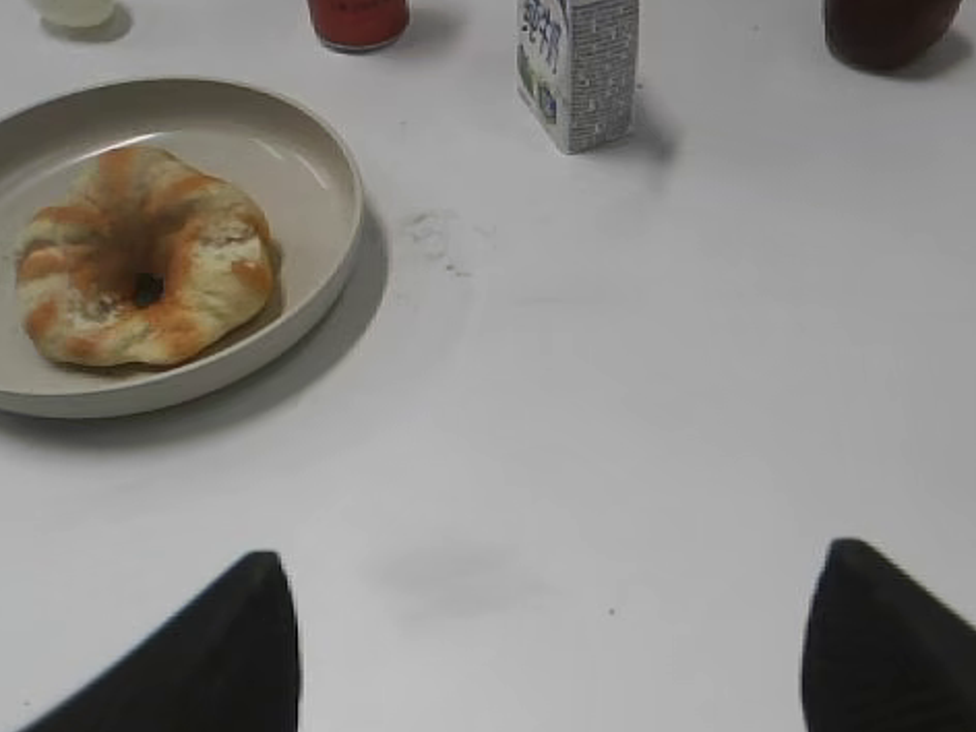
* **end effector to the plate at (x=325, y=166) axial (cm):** 39.4
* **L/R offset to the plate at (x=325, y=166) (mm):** 103 to the left
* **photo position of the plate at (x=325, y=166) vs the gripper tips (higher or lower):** higher
